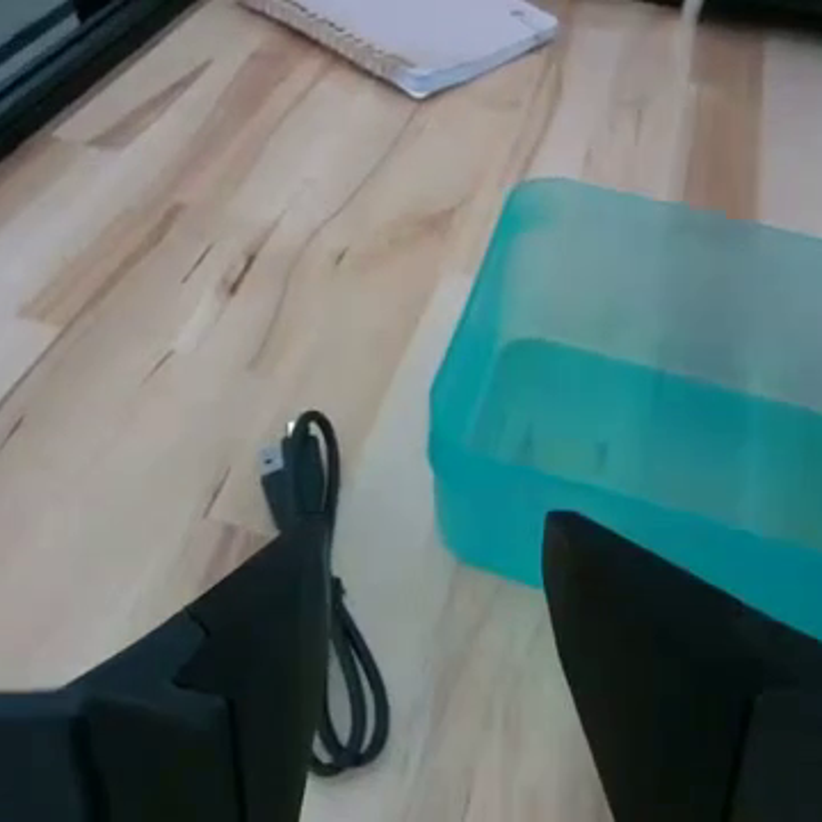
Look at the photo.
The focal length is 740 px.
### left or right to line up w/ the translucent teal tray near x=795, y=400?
The answer is right.

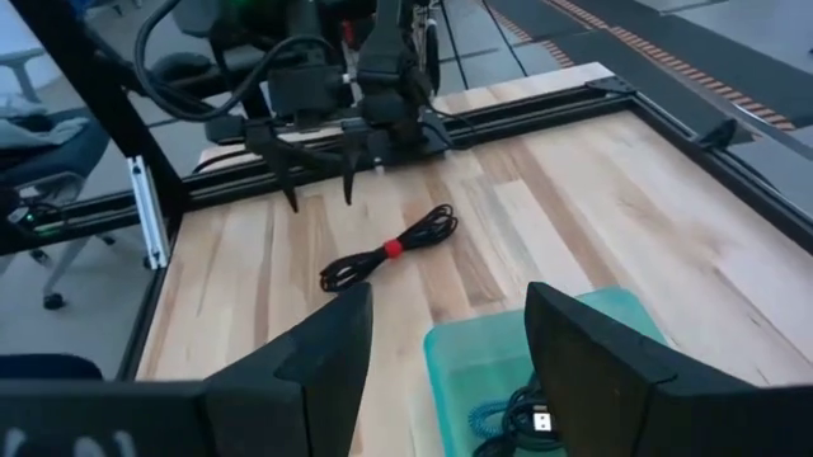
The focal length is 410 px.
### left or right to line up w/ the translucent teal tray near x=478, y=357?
The answer is right.

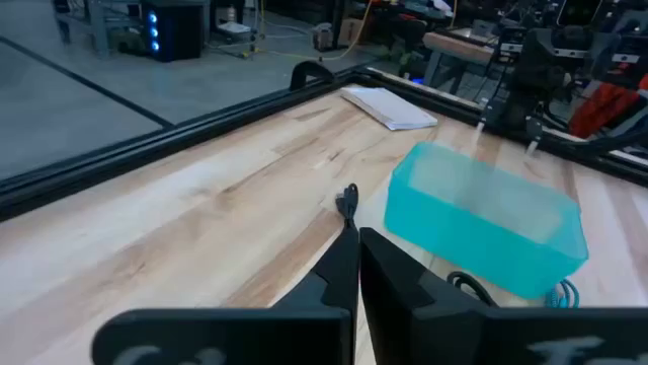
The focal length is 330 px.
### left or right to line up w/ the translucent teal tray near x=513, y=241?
The answer is right.

